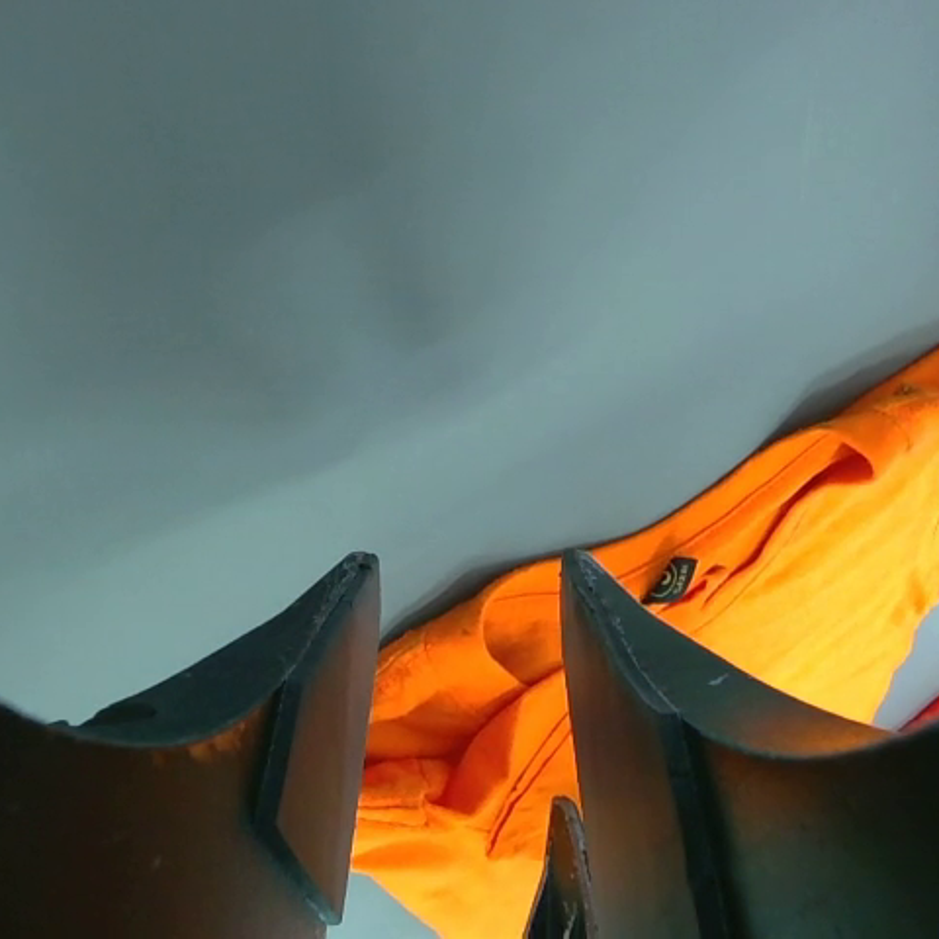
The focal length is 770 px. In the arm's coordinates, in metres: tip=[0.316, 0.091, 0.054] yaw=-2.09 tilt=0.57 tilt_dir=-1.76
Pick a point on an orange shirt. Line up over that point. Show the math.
Orange shirt: pixel (844, 527)
Going straight down, the gripper lands at: (376, 456)
Offset right in the picture ≈ 0.201 m
Offset up in the picture ≈ -0.116 m
Picture right, in the arm's axes = (cos(yaw), sin(yaw)) = (cos(-2.09), sin(-2.09)) = (-0.496, -0.868)
Picture up, in the arm's axes = (-sin(yaw), cos(yaw)) = (0.868, -0.496)
Move = offset right · picture right + offset up · picture up = 0.201 · (-0.496, -0.868) + (-0.116) · (0.868, -0.496) = (-0.200, -0.117) m
Goal = tip + move = (0.316, 0.091) + (-0.200, -0.117) = (0.116, -0.026) m
Length of the move = √((-0.200)² + (-0.117)²) = 0.232 m
Lined up to begin with (within 0.02 m)? 0.232 ≥ 0.02, so no
